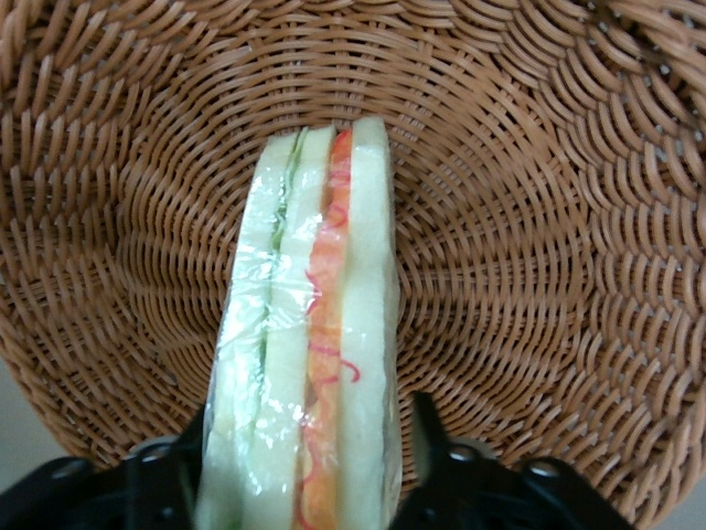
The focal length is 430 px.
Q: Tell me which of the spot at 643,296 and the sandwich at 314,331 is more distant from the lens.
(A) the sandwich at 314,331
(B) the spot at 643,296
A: B
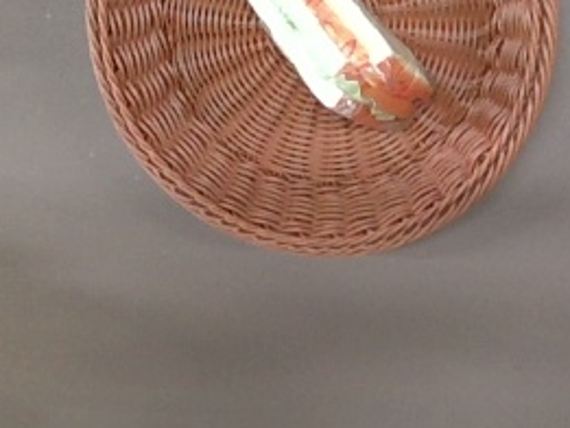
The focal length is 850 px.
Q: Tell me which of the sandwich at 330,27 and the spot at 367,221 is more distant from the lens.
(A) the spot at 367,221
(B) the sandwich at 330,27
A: A
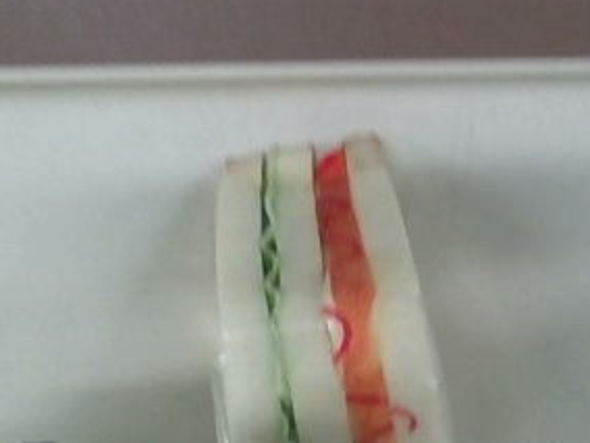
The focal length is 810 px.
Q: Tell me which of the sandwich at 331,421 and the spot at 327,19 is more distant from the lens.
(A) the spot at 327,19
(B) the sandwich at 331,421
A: A
